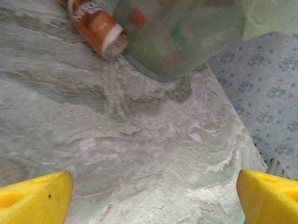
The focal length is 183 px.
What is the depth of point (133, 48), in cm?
33.8
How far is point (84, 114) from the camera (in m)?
0.267
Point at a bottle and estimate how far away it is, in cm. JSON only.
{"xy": [95, 26], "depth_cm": 28.0}
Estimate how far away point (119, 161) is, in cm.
27.1
